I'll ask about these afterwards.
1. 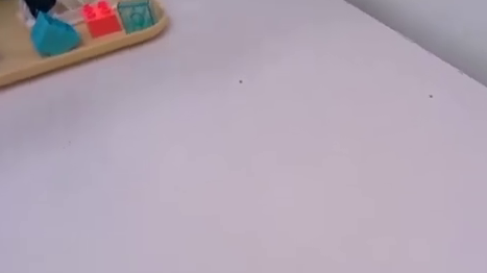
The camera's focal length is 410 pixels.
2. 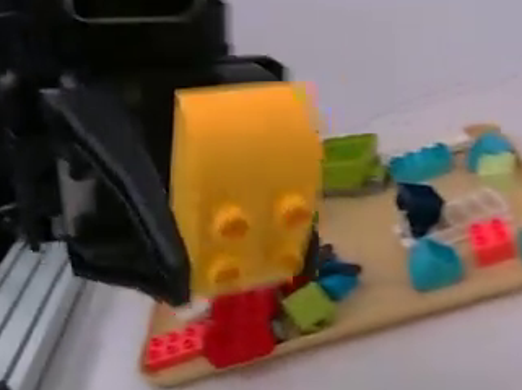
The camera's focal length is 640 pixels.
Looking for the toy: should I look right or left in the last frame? right
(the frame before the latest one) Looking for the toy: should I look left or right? left
